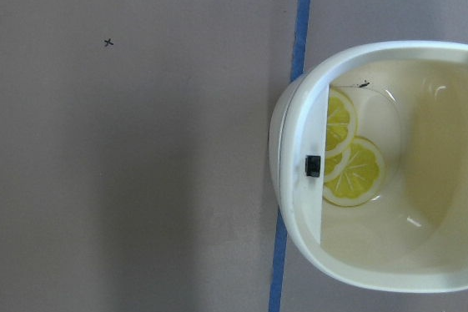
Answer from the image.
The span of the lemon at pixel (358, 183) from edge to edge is thirty-six millimetres.
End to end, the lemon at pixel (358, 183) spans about sixty millimetres.
